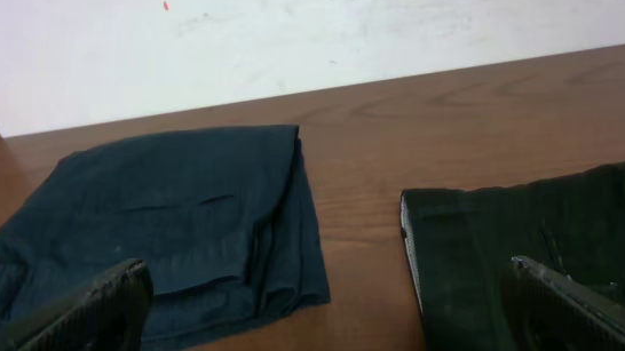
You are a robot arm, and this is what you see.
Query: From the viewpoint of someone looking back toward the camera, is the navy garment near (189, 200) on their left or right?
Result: right
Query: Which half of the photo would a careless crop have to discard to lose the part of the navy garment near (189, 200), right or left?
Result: left
